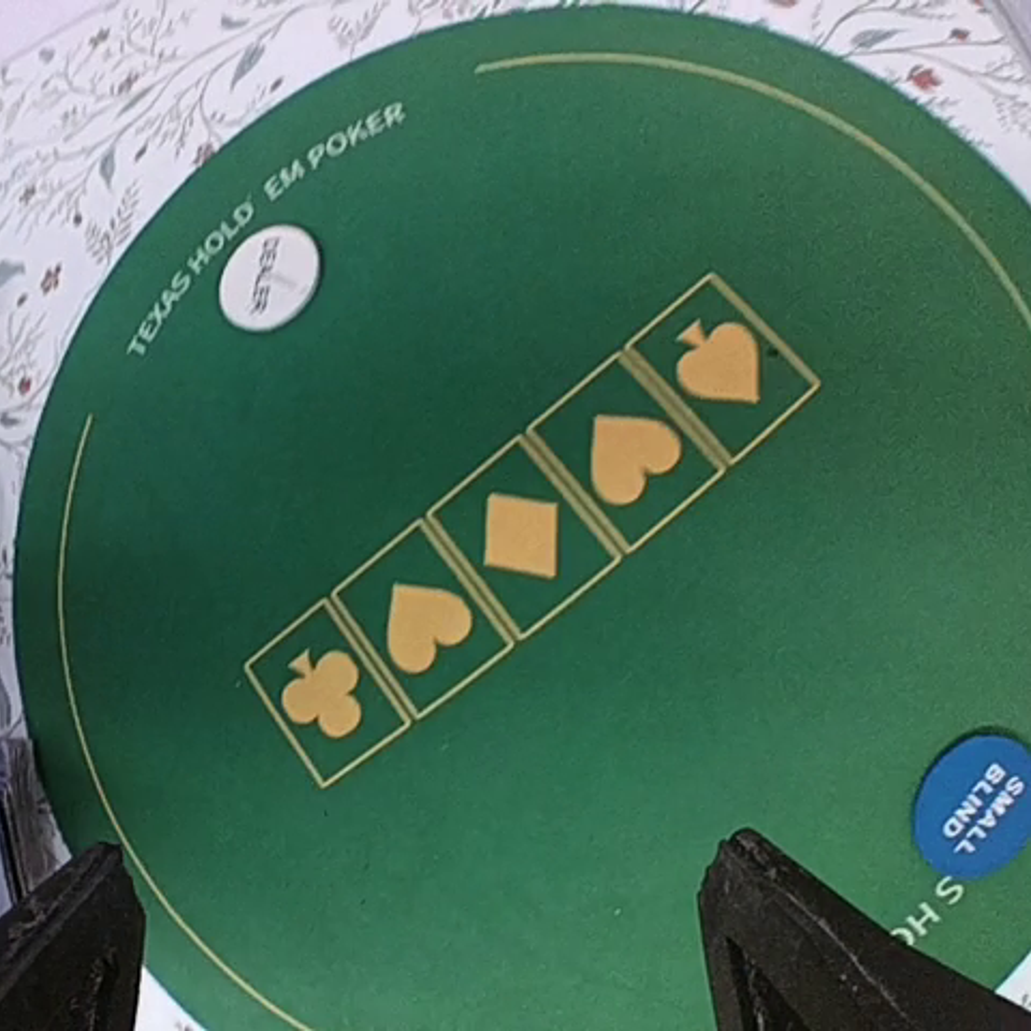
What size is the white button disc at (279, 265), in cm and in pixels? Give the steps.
Actual size ≈ 4.9 cm
Edge pixels: (234, 326), (304, 233)
Size in pixels = sqrt((304 - 234)^2 + (326 - 233)^2) = 116 px
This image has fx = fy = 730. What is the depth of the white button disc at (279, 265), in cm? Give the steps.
Distance from the camera = focal length * actual size / size in pixels = 730 * 4.9 / 116 = 30.8 cm
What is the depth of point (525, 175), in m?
0.265
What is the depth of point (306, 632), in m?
0.264
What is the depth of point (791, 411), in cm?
21.9
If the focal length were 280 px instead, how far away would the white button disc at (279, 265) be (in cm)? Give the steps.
Distance from the camera = focal length * actual size / size in pixels = 280 * 4.9 / 116 = 11.8 cm
